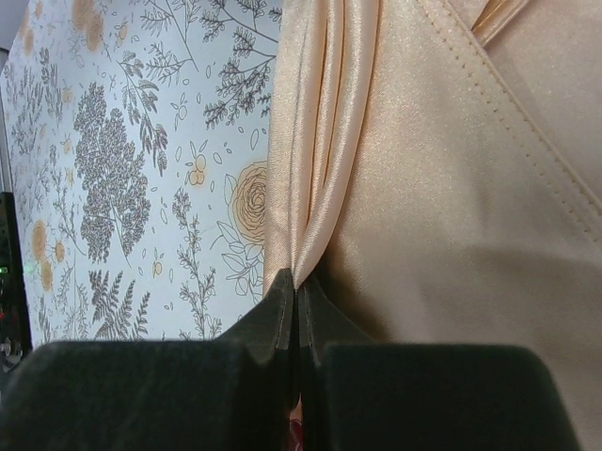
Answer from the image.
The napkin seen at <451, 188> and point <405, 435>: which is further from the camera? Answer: the napkin seen at <451, 188>
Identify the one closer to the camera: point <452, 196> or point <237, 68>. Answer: point <452, 196>
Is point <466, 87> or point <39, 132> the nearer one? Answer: point <466, 87>
